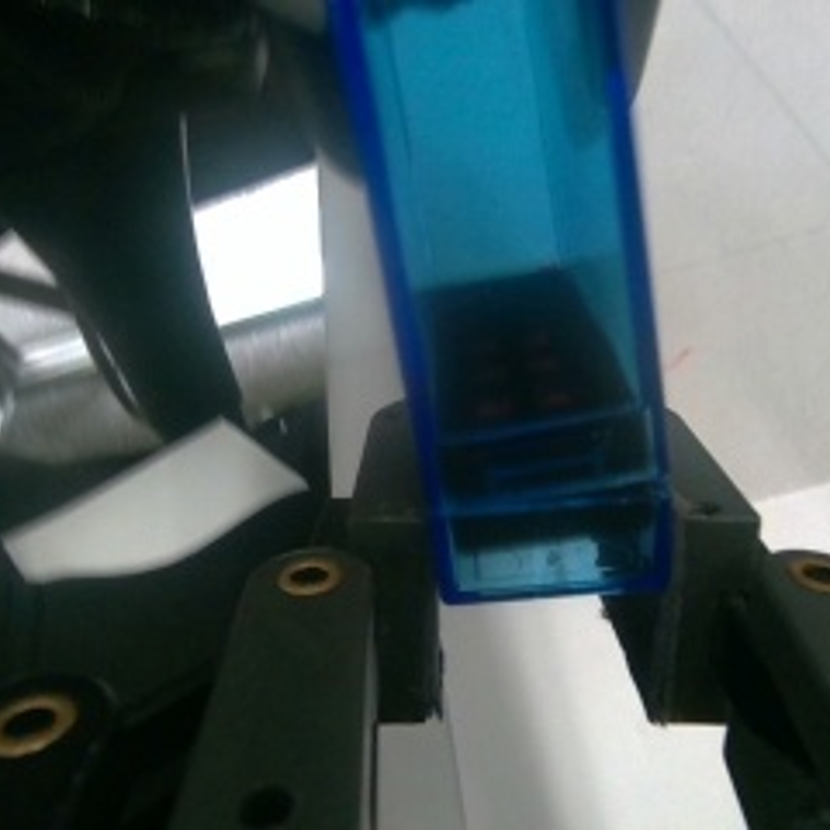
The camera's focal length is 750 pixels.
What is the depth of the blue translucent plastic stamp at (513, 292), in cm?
7.2
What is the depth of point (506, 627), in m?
0.201
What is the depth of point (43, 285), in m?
1.256
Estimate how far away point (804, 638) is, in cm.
6.2
